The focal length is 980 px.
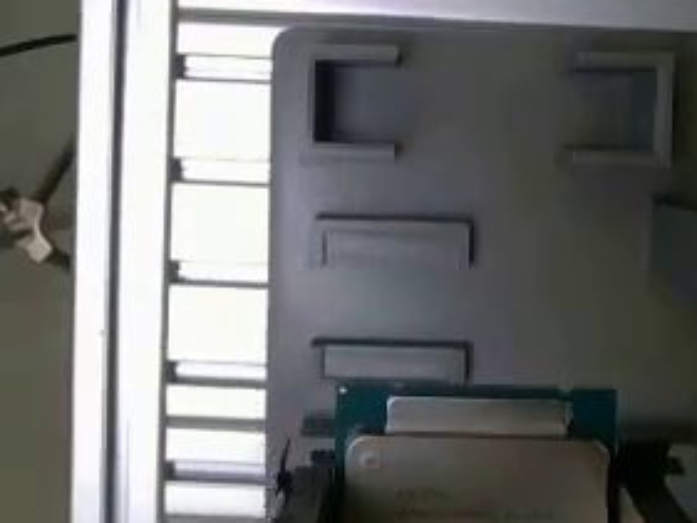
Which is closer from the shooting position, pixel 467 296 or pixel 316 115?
pixel 316 115

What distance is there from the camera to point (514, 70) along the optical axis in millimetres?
361

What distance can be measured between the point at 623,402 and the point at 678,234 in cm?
8.2

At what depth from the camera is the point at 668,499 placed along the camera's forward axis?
14.8cm

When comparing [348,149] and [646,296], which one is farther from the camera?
[646,296]

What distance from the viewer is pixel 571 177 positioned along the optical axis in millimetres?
364

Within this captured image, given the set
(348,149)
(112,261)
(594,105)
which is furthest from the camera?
(112,261)

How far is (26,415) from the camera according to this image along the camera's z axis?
4.076ft

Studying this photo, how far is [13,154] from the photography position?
46.96 inches

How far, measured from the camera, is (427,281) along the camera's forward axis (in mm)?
372

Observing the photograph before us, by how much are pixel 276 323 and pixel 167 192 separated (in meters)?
0.066

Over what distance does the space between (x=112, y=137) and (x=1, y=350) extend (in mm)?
930

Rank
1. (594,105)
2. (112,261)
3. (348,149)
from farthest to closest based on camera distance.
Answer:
(112,261)
(594,105)
(348,149)

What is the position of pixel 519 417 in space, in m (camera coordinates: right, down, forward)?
(0.028, 0.025, 0.160)

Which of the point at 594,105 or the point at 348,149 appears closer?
the point at 348,149

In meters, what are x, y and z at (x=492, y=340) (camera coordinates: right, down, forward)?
(0.055, 0.030, 0.375)

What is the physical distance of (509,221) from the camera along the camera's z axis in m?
0.368

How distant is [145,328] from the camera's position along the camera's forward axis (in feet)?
1.274

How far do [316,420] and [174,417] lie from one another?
0.189 feet

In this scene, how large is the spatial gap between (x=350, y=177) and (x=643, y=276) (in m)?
0.117

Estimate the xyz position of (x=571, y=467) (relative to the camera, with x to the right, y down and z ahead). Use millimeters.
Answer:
(36, 33, 156)

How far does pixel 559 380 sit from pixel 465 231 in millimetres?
70

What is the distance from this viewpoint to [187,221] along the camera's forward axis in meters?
0.381
